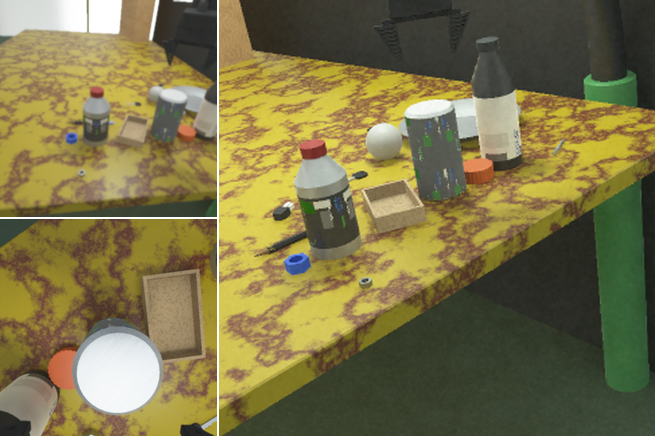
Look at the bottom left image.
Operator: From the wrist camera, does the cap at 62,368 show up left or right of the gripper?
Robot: left
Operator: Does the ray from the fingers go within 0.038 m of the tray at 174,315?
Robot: Nope
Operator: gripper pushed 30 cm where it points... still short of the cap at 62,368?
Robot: Nope
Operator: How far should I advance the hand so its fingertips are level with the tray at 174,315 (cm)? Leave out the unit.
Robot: 18.8
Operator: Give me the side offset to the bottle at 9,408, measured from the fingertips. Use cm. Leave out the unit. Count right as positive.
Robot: -8.0
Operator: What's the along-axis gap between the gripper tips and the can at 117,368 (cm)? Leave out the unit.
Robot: 6.3
